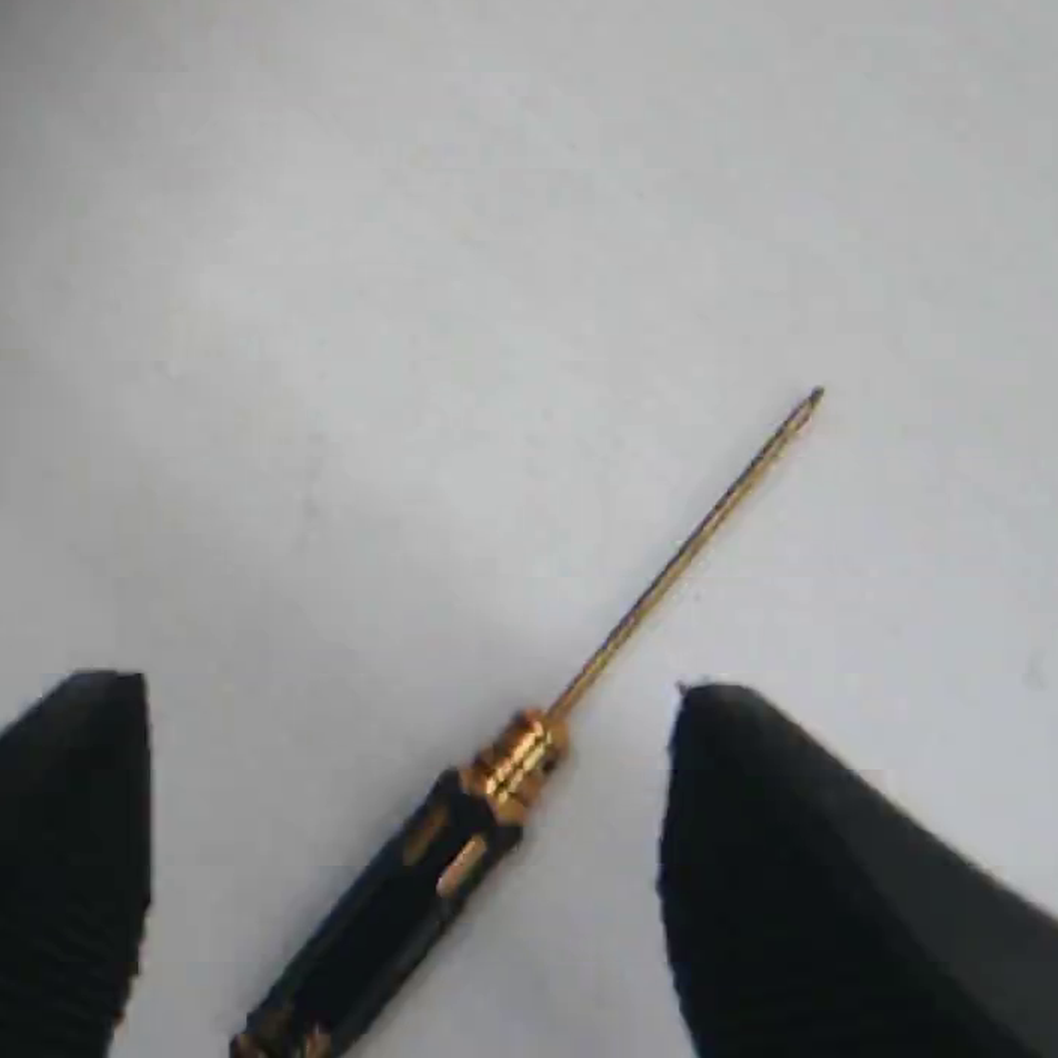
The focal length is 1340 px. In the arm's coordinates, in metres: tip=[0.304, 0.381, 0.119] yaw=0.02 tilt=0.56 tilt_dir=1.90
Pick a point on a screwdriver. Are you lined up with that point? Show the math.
Screwdriver: at (456, 849)
Spot straight below the gripper: (525, 736)
Gap right in the image ≈ -0.012 m
Gap up in the image ≈ -0.021 m
Image right, in the arm's axes = (cos(yaw), sin(yaw)) = (cos(0.02), sin(0.02)) = (1.000, 0.020)
Image up, in the arm's axes = (-sin(yaw), cos(yaw)) = (-0.020, 1.000)
Move = gap right × image right + gap up × image up = -0.012 × (1.000, 0.020) + (-0.021) × (-0.020, 1.000) = (-0.012, -0.021) m
New position = tip + move = (0.304, 0.381) + (-0.012, -0.021) = (0.292, 0.360) m
Distance to move = √((-0.012)² + (-0.021)²) = 0.024 m
Lined up (within 0.02 m)? 0.024 ≥ 0.02, so no
